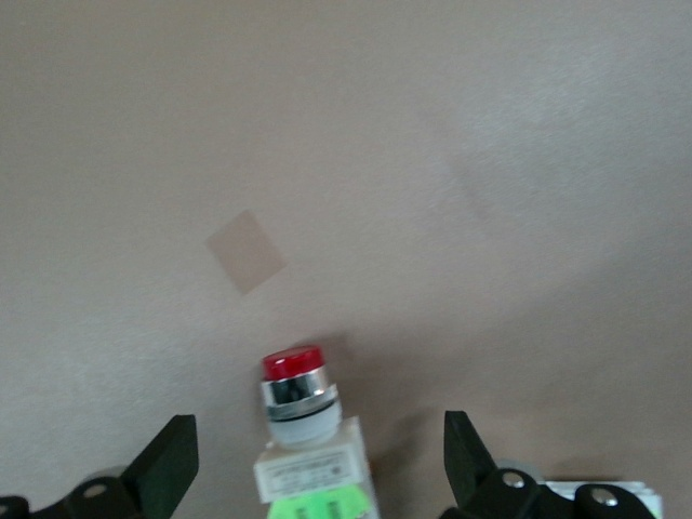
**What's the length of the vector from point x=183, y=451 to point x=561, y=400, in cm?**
Looks like 14.4 centimetres.

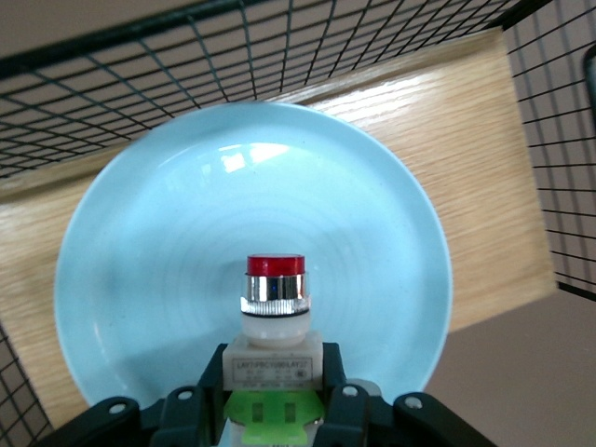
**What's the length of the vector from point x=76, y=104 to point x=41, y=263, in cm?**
Looks like 10.2 centimetres.

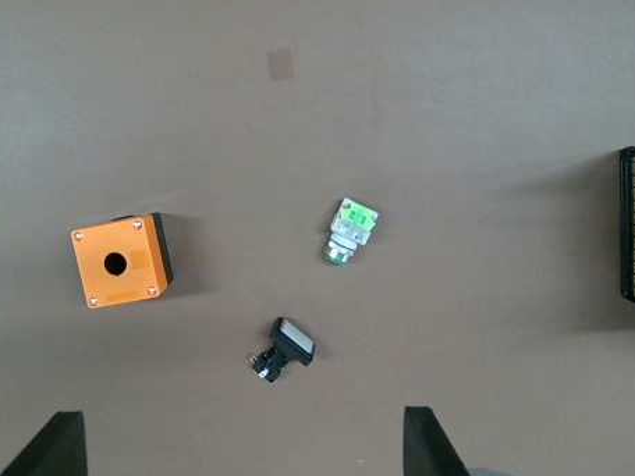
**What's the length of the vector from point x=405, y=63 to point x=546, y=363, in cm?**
Looks like 35.0 centimetres.

